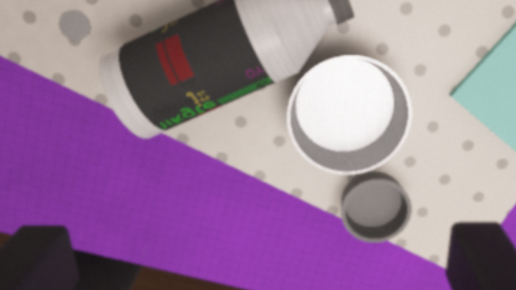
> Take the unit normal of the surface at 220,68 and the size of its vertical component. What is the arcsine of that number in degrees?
about 81°
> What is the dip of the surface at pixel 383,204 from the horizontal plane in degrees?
about 0°
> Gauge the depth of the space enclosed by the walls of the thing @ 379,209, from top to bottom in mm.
about 17 millimetres
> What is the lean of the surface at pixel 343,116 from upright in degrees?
about 90°
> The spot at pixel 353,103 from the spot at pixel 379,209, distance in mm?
about 103 millimetres
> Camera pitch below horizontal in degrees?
about 69°
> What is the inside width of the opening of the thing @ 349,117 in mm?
about 89 millimetres
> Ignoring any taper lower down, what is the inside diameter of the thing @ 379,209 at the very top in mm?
about 52 millimetres
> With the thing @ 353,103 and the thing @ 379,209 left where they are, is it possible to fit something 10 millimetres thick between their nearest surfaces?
yep
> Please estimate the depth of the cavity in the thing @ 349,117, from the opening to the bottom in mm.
about 30 millimetres
